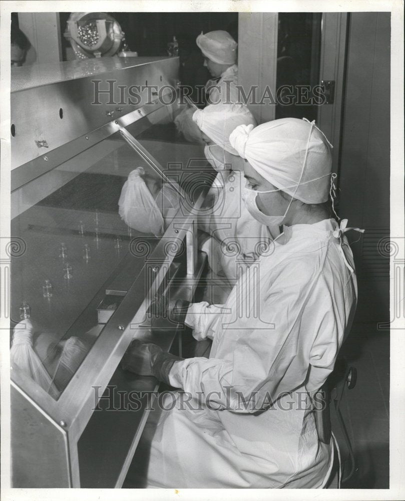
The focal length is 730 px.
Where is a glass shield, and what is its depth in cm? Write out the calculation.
Pixel: (84, 249)
Endpoints: (22, 373), (146, 117)
Size in pixels = √((146 − 22)² + (373 − 117)²) = 284 px
True size ≈ 74.7 cm
Depth = focal length × true size / size in pixels = 730 × 74.7 / 284 = 192.0 cm
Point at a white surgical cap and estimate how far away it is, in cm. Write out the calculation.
Pixel: (288, 156)
Endpoints: (237, 127), (329, 181)
Size in pixels = √((329 − 237)² + (181 − 127)²) = 107 px
True size ≈ 29.1 cm
Depth = focal length × true size / size in pixels = 730 × 29.1 / 107 = 198.5 cm
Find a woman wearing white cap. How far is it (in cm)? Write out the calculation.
Pixel: (262, 334)
Endpoints: (222, 487), (314, 126)
Size in pixels = √((314 − 222)² + (487 − 126)²) = 373 px
True size ≈ 100.6 cm
Depth = focal length × true size / size in pixels = 730 × 100.6 / 373 = 196.9 cm
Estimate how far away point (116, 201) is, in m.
2.204
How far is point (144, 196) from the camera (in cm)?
238.9
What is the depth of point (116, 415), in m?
1.830
